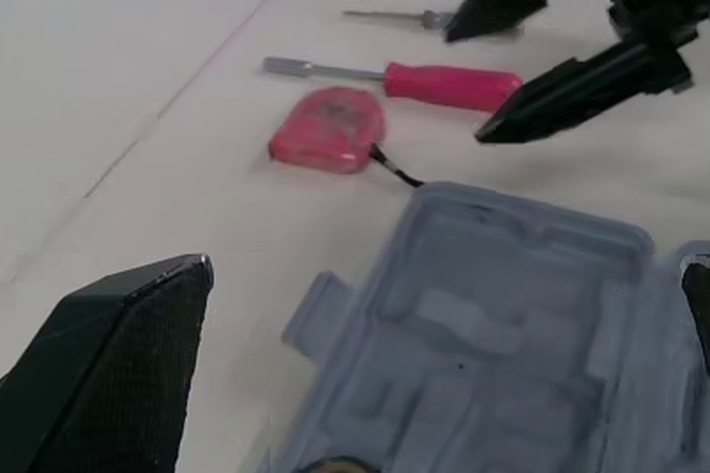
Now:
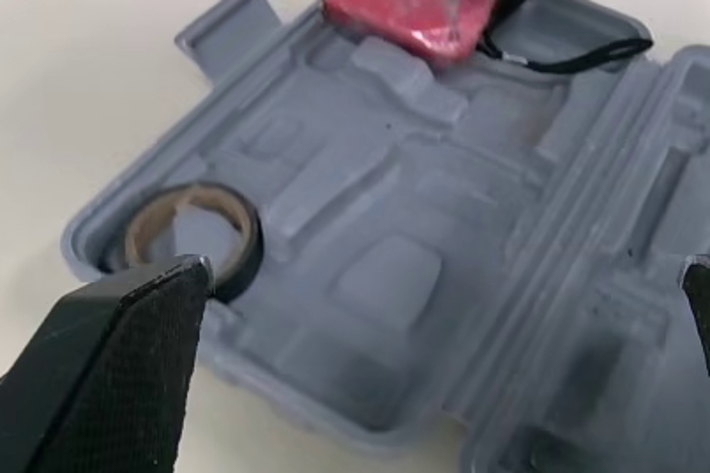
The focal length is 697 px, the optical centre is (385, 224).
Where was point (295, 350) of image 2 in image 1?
out of view
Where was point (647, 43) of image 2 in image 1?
[651, 248]
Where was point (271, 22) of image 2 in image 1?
[347, 294]
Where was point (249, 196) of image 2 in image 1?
[370, 461]
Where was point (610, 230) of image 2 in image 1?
[663, 435]
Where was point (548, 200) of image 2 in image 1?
[608, 417]
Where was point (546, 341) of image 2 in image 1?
out of view
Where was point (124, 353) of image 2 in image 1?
on the gripper
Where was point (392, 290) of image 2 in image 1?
out of view
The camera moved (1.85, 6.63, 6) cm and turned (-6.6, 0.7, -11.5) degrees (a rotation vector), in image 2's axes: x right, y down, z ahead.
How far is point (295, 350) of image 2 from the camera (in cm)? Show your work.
Match in image 1: out of view, so can't triangulate
Depth ≈ 19.1 cm
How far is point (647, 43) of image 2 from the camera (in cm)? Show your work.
Match in image 1: (651, 248)
Lens distortion: small
With the camera's turn undone = (651, 248) rotated by (6.6, -0.7, 11.5) degrees = (639, 220)
Parallax in y = 220 - 43 = 177 px
Pixels from centre = 220 - 224 = -4 px
Depth = (focal length · move down - pixels from centre · move ahead) / parallax = (697 · 6.63 - (-4) · 6) / 177 = (4621.11 - (-24)) / 177 = 4645.11 / 177 = 26.2 cm
